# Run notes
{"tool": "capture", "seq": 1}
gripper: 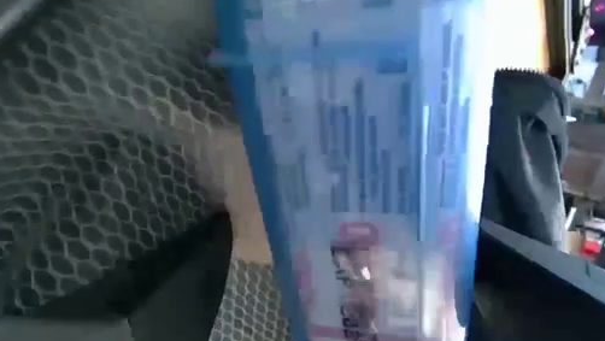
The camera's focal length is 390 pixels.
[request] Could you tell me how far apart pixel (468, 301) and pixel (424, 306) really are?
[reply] 10 mm.
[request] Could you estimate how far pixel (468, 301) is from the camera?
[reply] 83 mm.
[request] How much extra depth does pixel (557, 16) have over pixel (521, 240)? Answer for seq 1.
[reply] 350 mm.
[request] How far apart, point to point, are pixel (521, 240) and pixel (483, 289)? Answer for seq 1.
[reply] 15 mm.
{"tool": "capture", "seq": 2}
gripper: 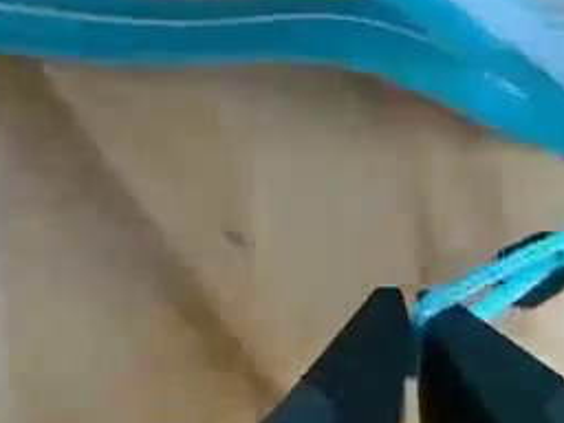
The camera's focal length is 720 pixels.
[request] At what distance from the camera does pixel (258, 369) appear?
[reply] 142 mm.
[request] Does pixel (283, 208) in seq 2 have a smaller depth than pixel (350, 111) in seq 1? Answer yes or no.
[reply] No.
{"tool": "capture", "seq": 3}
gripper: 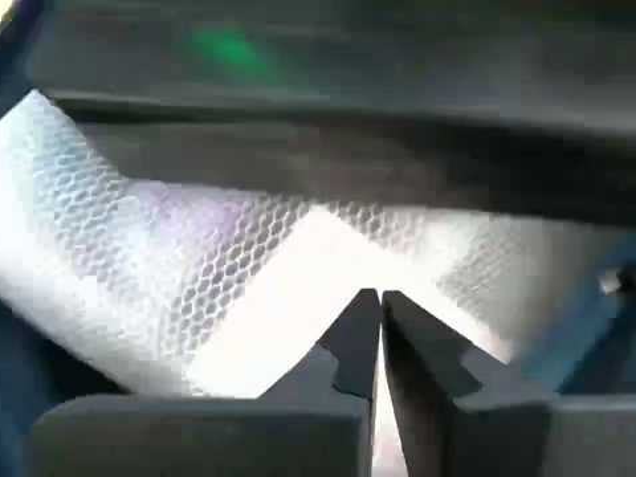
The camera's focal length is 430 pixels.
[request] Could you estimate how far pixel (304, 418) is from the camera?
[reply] 35 mm.
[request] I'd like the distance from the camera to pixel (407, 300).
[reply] 97 mm.
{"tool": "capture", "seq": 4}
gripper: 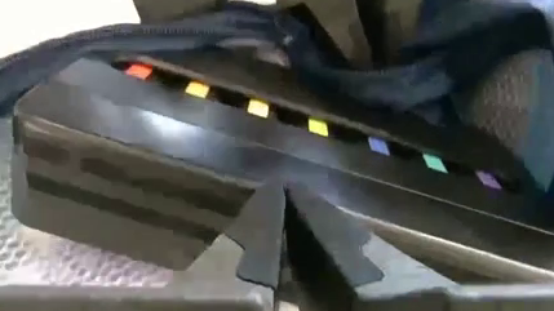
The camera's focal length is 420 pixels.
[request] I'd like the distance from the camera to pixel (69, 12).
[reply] 199 mm.
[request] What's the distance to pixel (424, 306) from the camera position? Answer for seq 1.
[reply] 82 mm.
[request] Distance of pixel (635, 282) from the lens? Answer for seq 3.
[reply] 164 mm.
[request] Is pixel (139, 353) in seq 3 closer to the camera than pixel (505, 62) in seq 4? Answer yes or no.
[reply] Yes.
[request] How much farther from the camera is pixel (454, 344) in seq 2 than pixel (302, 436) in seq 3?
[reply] 47 mm.
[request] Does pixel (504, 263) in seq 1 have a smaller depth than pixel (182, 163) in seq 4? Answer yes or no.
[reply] Yes.
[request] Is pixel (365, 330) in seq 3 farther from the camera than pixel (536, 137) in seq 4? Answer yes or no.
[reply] No.
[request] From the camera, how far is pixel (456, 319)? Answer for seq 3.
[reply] 163 mm.
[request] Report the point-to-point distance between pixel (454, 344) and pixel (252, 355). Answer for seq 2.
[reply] 66 mm.
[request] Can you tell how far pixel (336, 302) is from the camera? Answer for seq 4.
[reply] 68 mm.
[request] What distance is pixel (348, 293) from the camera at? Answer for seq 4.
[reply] 63 mm.
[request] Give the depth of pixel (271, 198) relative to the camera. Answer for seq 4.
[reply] 94 mm.
